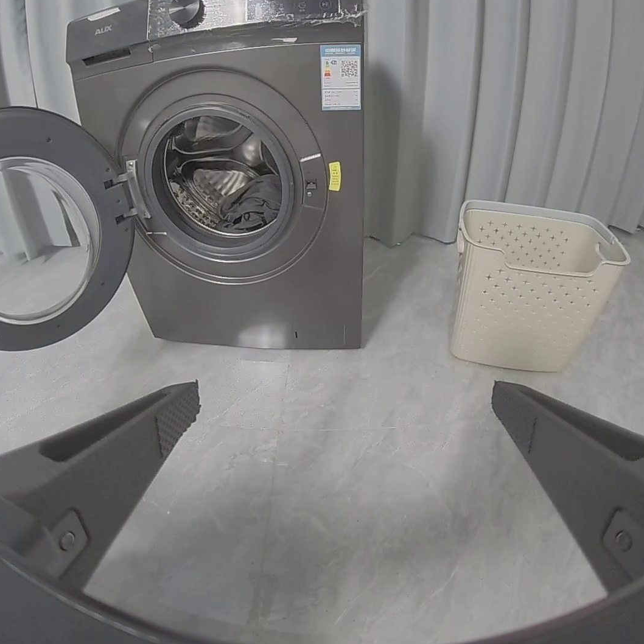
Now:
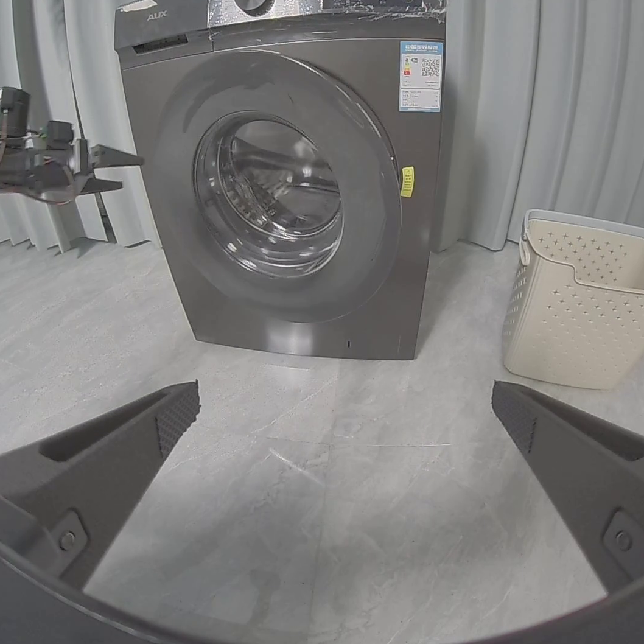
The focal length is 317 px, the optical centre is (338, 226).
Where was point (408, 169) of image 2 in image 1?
[334, 164]
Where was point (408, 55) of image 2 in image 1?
[327, 58]
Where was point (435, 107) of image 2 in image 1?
[356, 105]
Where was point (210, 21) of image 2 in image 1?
[149, 34]
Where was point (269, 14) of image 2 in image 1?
[200, 26]
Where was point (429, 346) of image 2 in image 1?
[377, 335]
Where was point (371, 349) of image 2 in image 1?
[318, 339]
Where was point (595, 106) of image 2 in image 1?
[540, 99]
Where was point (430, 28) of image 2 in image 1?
[348, 32]
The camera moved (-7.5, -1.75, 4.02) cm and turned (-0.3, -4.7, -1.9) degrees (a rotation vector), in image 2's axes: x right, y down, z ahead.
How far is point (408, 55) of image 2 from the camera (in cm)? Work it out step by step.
Same point in image 1: (327, 58)
Lens distortion: too large to triangulate
Depth ≈ 44.6 cm
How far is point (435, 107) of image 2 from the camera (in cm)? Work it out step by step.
Same point in image 1: (356, 105)
Lens distortion: too large to triangulate
Depth ≈ 47.8 cm
